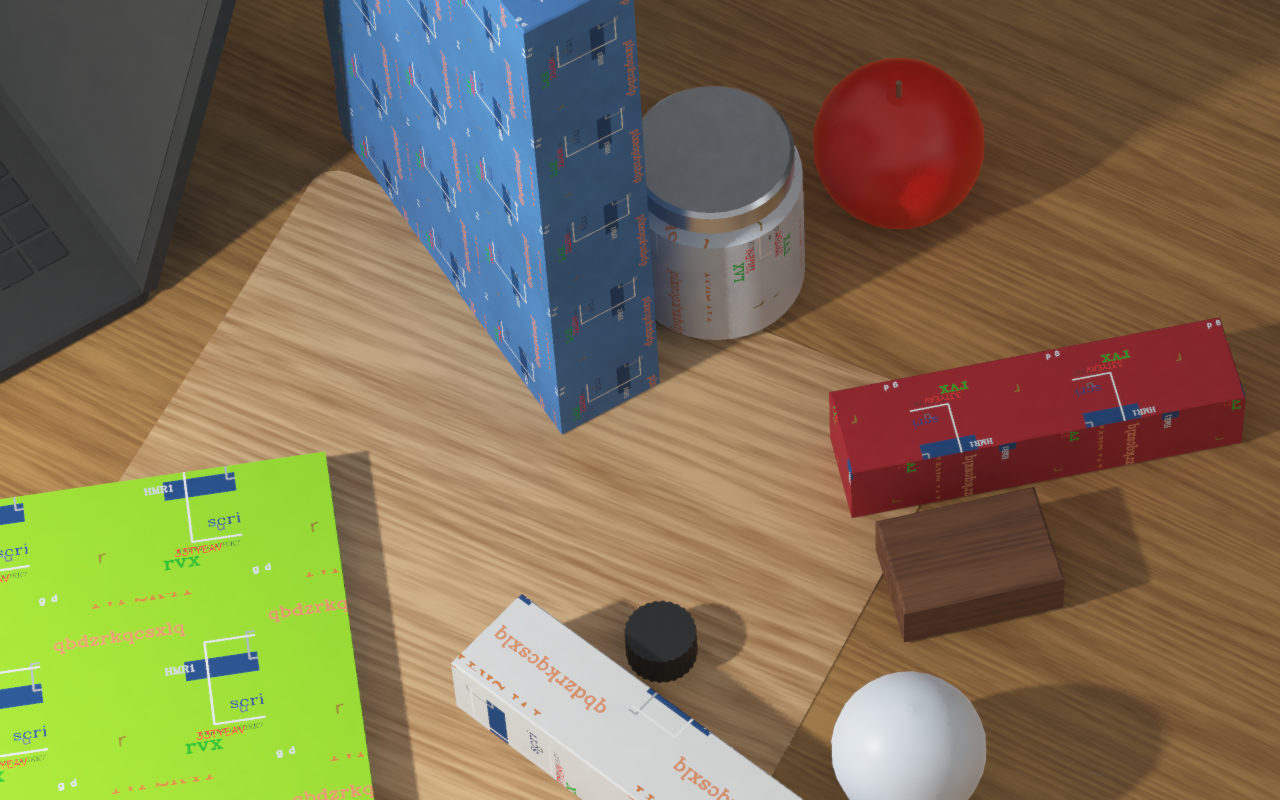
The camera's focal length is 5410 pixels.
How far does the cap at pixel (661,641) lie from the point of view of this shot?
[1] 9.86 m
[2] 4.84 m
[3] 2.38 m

[3]

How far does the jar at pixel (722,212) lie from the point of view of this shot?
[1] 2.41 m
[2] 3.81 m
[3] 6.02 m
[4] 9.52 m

[1]

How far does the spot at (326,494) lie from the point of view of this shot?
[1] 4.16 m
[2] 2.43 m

[2]

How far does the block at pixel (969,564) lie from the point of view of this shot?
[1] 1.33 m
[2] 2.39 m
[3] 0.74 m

[2]

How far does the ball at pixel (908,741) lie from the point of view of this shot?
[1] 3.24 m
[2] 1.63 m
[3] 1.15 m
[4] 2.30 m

[4]

